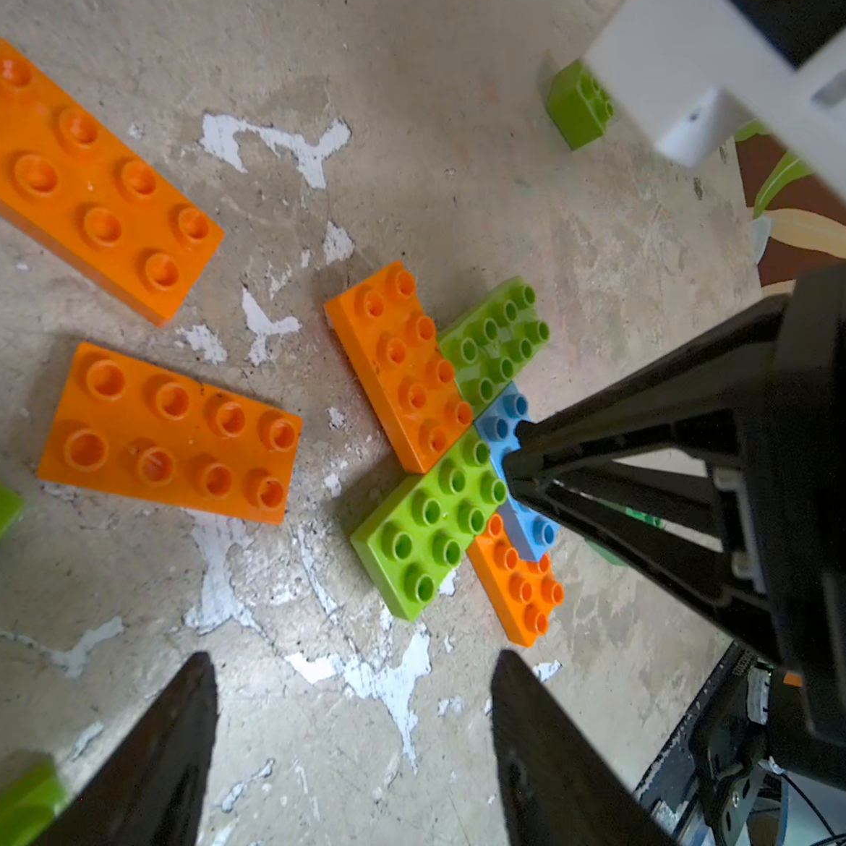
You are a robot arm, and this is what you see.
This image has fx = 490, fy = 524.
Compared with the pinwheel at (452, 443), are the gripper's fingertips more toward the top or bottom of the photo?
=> bottom
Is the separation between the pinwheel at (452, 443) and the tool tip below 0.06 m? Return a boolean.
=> false
